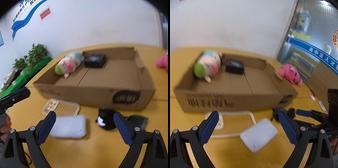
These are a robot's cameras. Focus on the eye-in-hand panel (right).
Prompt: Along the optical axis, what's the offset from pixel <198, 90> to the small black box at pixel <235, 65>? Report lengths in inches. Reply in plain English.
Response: Close to 6.1 in.

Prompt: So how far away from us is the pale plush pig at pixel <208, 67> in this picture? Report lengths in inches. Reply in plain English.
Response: 10.6 in, roughly.

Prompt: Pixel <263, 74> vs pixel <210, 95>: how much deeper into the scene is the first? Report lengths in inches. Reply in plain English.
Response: 14.2 in, approximately.

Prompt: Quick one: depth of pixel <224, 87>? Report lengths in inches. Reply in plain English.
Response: Somewhere near 12.1 in.

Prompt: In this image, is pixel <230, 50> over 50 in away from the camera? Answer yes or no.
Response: no

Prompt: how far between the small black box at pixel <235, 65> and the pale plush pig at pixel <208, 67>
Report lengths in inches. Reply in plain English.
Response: 6.0 in

